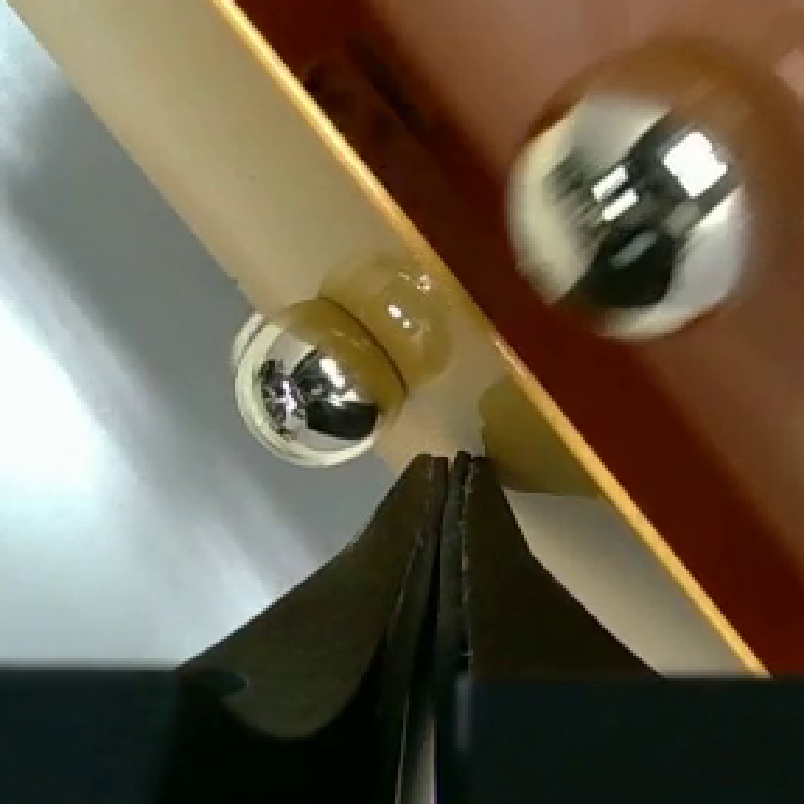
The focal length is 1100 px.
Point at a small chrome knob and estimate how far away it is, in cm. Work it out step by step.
Pixel: (317, 387)
Endpoints: (249, 322), (372, 444)
Apparent size = sqrt((372 - 249)^2 + (444 - 322)^2) = 173 px
True size ≈ 2.3 cm
Depth = focal length * true size / apparent size = 1100 * 2.3 / 173 = 14.6 cm
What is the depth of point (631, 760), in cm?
3.2
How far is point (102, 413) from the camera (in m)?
0.269
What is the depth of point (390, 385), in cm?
14.2
